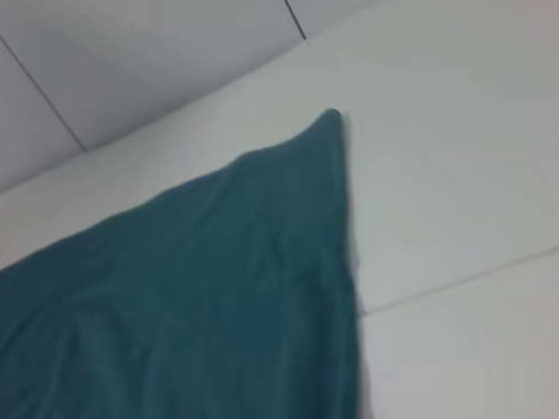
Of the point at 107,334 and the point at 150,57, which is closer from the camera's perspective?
the point at 107,334

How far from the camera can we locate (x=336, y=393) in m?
0.341

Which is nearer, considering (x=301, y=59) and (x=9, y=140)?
(x=301, y=59)

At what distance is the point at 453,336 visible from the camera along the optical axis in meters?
0.338

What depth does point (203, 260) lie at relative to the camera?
0.538 metres

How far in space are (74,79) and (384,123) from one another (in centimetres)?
52.8

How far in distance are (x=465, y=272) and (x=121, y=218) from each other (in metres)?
0.440

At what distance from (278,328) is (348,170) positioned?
7.16 inches

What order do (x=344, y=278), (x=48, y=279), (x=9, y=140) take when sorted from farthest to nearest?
(x=9, y=140), (x=48, y=279), (x=344, y=278)

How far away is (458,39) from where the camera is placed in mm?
652

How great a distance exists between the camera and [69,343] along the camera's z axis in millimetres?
537

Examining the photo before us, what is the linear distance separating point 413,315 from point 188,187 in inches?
14.80

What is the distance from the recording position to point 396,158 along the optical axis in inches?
20.48

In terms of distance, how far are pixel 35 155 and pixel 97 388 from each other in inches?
24.92

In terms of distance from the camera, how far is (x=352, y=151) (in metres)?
0.568

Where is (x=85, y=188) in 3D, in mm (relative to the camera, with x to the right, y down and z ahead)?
(-260, -29, 866)

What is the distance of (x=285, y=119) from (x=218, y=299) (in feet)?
0.945

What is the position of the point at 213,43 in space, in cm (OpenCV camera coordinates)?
(-8.9, -22.7, 88.1)

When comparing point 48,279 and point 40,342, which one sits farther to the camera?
point 48,279

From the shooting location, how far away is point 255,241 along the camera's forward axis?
0.521m

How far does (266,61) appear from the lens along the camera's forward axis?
89.9 centimetres

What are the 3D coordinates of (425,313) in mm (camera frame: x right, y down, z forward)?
(81, 58, 361)

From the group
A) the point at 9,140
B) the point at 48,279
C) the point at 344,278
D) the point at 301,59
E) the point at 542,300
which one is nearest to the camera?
the point at 542,300
